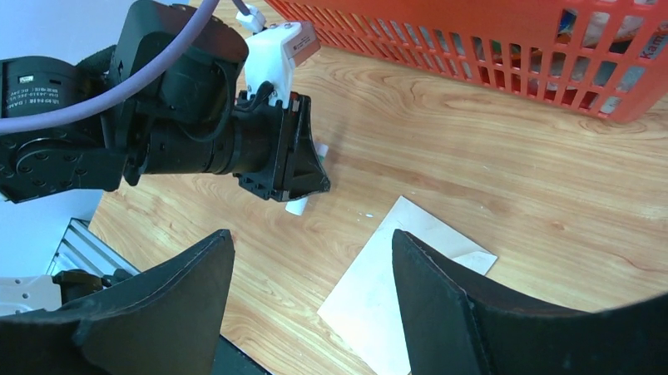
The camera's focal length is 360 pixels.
Input: Should you shift left or right to be lined up with the glue stick?
Output: Left
Input: How far forward is the glue stick, measured from the fingertips along where the gripper points?
Output: About 6.4 inches
